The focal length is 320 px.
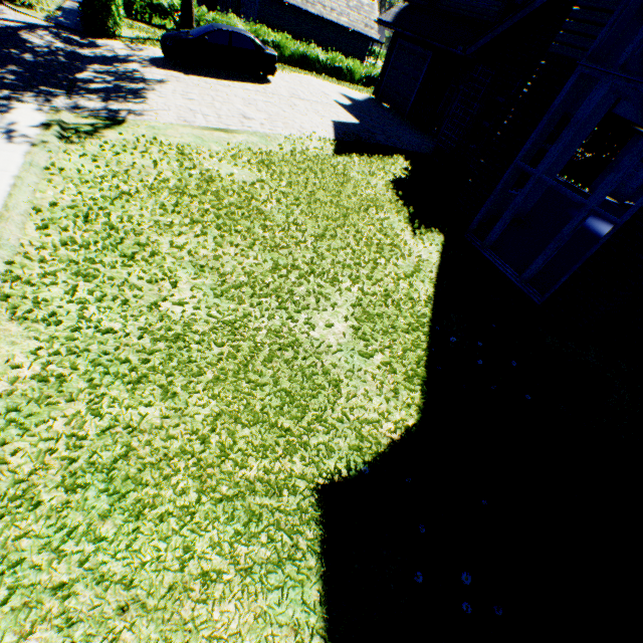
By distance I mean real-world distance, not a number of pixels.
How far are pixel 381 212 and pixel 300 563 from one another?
773 cm

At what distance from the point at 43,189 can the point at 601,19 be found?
33.7 ft

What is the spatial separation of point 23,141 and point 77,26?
13.2 metres

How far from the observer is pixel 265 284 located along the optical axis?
5.58m

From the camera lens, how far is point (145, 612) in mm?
2607

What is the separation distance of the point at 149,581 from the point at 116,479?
3.19 feet

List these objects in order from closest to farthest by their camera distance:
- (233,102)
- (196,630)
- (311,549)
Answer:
(196,630), (311,549), (233,102)

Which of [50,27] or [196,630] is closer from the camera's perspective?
[196,630]

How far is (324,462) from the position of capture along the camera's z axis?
3768 millimetres

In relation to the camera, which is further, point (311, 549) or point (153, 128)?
point (153, 128)

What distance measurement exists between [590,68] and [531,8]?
6001 mm

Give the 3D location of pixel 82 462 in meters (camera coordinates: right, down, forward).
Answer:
(-2.38, 1.41, 3.21)

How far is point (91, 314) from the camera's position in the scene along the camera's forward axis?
4363 millimetres

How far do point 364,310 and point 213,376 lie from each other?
105 inches

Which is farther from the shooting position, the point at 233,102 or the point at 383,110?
the point at 383,110

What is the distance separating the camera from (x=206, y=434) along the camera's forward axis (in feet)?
11.9

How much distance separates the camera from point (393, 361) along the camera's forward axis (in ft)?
16.0

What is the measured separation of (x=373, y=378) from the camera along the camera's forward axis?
455 cm

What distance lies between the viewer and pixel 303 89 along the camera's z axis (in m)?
15.7

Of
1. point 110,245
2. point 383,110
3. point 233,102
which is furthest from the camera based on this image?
point 383,110

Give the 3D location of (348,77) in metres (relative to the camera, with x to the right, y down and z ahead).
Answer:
(2.24, -20.48, 27.03)

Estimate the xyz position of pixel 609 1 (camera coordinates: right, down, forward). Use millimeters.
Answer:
(4763, -5295, 5320)

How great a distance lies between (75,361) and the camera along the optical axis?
3863 mm
